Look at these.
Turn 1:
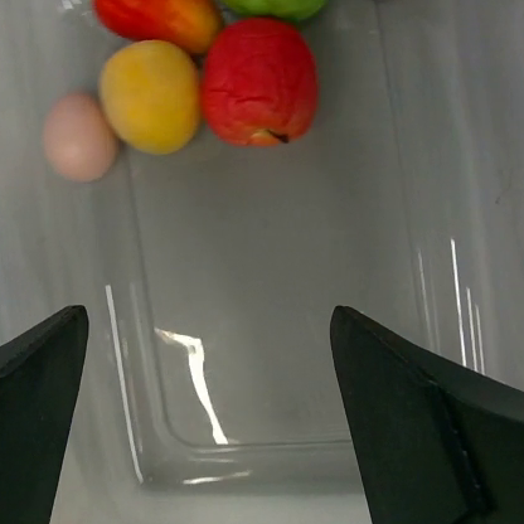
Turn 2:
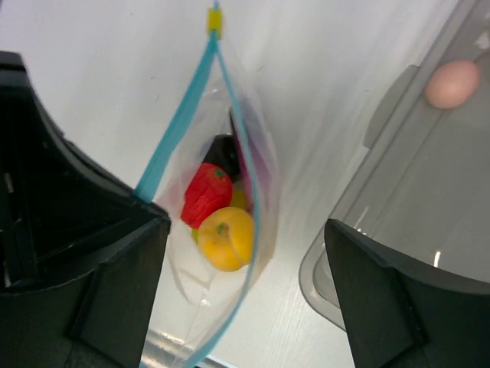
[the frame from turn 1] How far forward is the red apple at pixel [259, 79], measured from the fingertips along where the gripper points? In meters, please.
0.152
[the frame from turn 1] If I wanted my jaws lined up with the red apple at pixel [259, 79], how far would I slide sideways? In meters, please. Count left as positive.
-0.026
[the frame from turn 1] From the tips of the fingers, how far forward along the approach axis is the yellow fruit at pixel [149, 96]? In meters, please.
0.160
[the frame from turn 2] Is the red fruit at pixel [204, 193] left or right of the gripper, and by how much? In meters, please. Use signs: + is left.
0.042
